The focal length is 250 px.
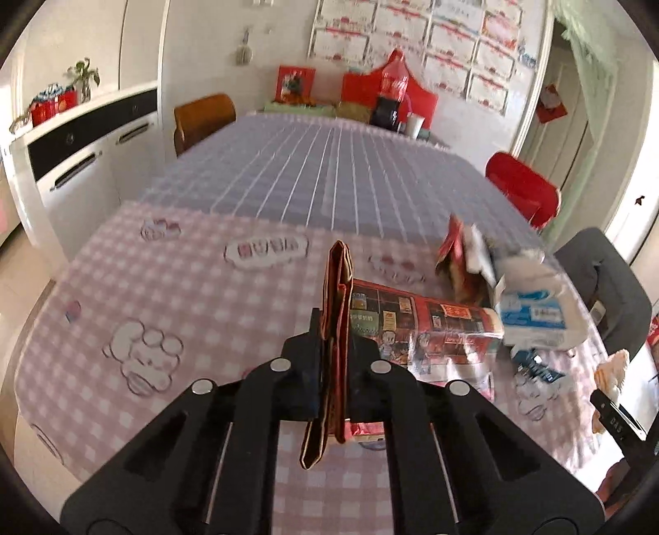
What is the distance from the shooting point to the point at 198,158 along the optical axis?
0.442m

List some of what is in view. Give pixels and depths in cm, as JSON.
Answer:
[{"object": "long red printed carton", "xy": [428, 325], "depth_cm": 14.0}, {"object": "crumpled red packet", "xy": [457, 255], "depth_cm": 22.3}, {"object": "table", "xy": [165, 288], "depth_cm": 20.7}]

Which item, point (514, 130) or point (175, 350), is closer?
point (175, 350)

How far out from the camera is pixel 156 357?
156mm

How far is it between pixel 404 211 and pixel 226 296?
0.298 meters

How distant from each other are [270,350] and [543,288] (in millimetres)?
310

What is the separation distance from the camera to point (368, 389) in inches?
2.79

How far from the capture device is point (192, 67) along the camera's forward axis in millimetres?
903

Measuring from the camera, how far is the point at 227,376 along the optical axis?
0.163 metres

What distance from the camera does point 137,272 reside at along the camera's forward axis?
212 mm

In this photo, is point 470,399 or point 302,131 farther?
point 302,131

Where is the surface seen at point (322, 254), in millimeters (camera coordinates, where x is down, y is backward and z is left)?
(0, -285, 10)

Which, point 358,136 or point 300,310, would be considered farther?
point 358,136

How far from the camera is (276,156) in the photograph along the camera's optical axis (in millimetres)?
491

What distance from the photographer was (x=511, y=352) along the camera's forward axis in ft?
0.649

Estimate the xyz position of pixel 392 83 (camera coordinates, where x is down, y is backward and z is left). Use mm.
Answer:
(-622, -753, -224)

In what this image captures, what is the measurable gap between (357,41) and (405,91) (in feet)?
1.380

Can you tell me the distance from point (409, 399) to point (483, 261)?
207 millimetres
